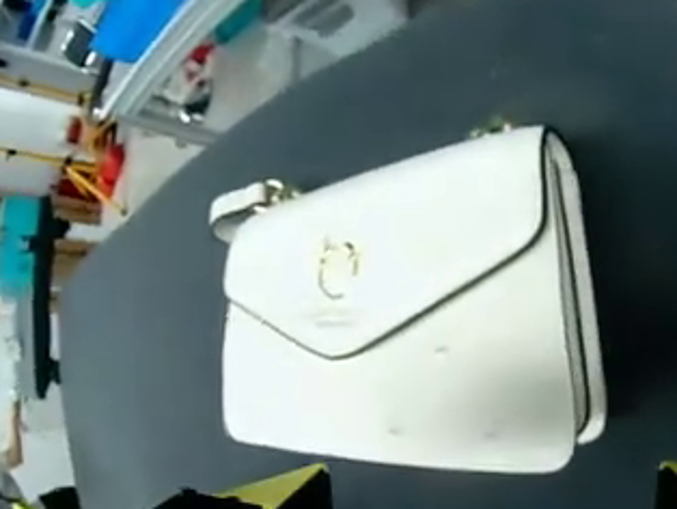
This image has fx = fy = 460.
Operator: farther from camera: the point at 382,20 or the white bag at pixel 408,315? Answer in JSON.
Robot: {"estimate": "point at 382,20"}
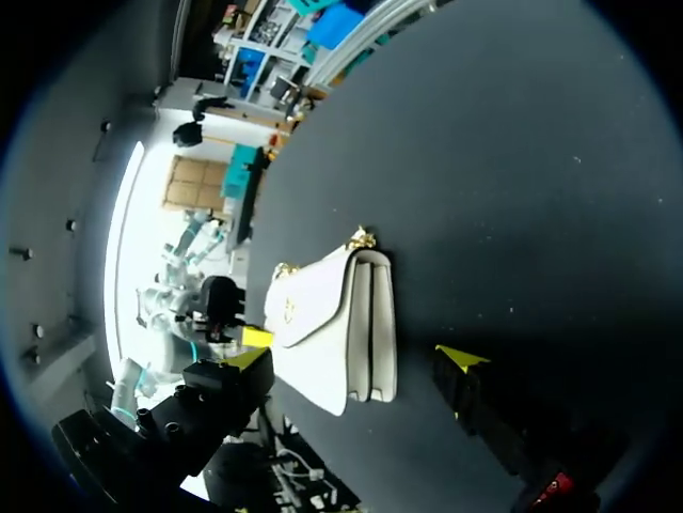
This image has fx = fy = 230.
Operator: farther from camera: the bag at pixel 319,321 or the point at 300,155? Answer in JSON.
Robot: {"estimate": "point at 300,155"}
